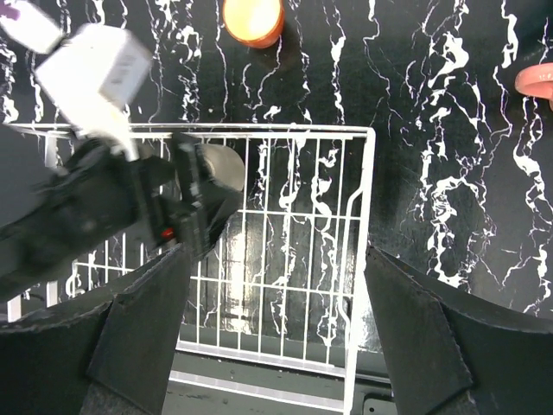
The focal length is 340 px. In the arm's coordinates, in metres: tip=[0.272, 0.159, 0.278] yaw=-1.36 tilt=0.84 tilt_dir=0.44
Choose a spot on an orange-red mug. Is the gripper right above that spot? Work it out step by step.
Orange-red mug: pixel (253, 19)
Spot straight below the gripper: (334, 215)
Gap right in the image: about -0.077 m
Gap up in the image: about 0.207 m
Image right, in the arm's axes = (cos(yaw), sin(yaw)) = (cos(-1.36), sin(-1.36)) = (0.209, -0.978)
Image up, in the arm's axes = (-sin(yaw), cos(yaw)) = (0.978, 0.209)
Move = gap right * image right + gap up * image up = -0.077 * (0.209, -0.978) + 0.207 * (0.978, 0.209) = (0.186, 0.119) m
Target = tip + move = (0.272, 0.159) + (0.186, 0.119) = (0.458, 0.278) m
Distance to move = sqrt(0.186^2 + 0.119^2) = 0.221 m
Lined up (within 0.02 m)? 0.221 >= 0.02, so no
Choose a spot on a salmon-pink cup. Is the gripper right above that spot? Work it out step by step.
Salmon-pink cup: pixel (536, 80)
Spot straight below the gripper: (334, 215)
Gap right in the image: about 0.174 m
Gap up in the image: about 0.119 m
Image right, in the arm's axes = (cos(yaw), sin(yaw)) = (cos(-1.36), sin(-1.36)) = (0.209, -0.978)
Image up, in the arm's axes = (-sin(yaw), cos(yaw)) = (0.978, 0.209)
Move = gap right * image right + gap up * image up = 0.174 * (0.209, -0.978) + 0.119 * (0.978, 0.209) = (0.153, -0.145) m
Target = tip + move = (0.272, 0.159) + (0.153, -0.145) = (0.425, 0.014) m
Distance to move = sqrt(0.153^2 + (-0.145)^2) = 0.211 m
Lined up (within 0.02 m)? 0.211 >= 0.02, so no
